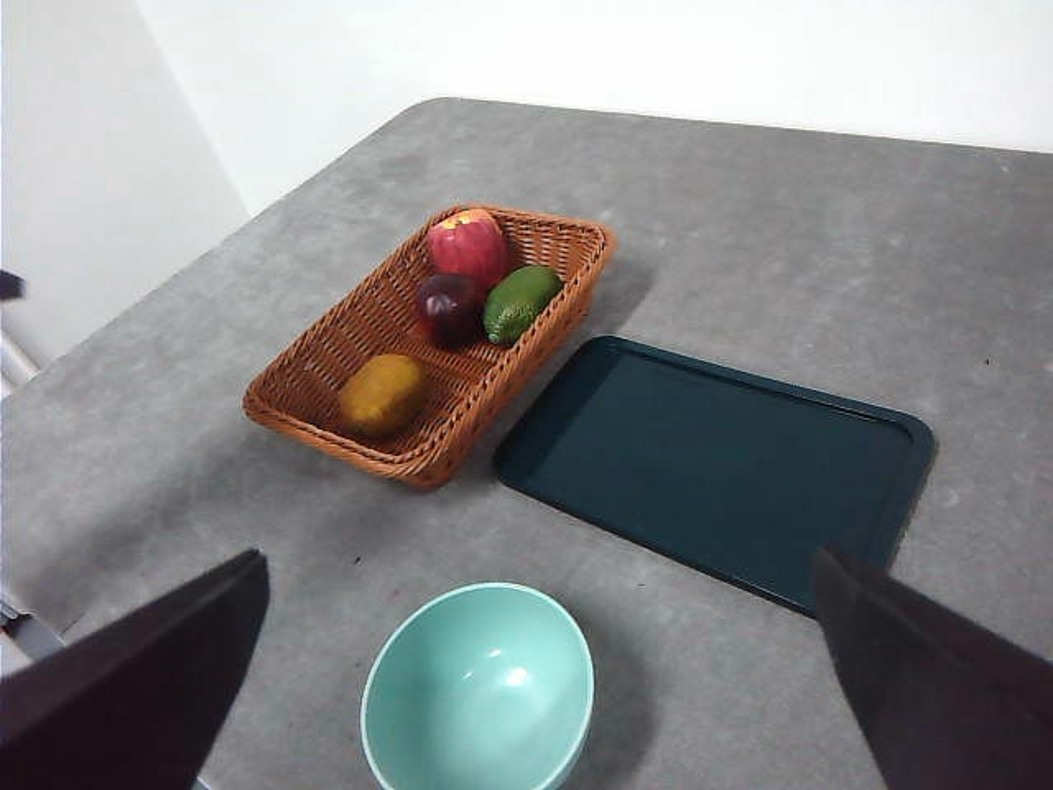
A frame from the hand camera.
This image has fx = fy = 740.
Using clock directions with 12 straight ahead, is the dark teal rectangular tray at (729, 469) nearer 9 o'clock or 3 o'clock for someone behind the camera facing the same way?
3 o'clock
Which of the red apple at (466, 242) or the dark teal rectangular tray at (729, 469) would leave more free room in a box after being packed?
the red apple
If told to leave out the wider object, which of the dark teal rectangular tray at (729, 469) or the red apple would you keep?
the red apple
